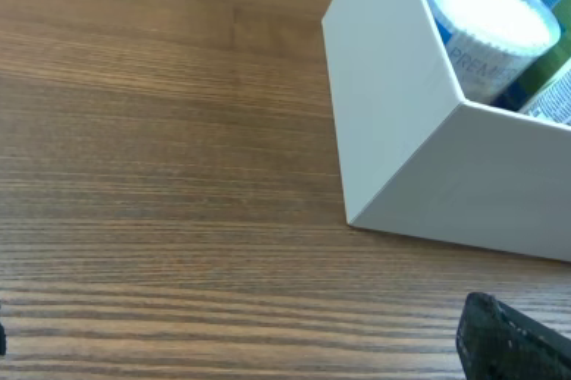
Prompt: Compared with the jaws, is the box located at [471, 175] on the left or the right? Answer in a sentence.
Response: To line up with the box located at [471, 175], the gripper must shift right.

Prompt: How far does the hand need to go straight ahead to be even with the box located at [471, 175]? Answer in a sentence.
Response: Counting only the direction the gripper points, the box located at [471, 175] is ahead of the jaw tips by 11.8 cm.

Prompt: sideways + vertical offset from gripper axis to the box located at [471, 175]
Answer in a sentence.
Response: In the gripper frame, pointing the fingers straight at the box located at [471, 175] calls for a shift of 10.9 cm to the right and 3.4 cm down.

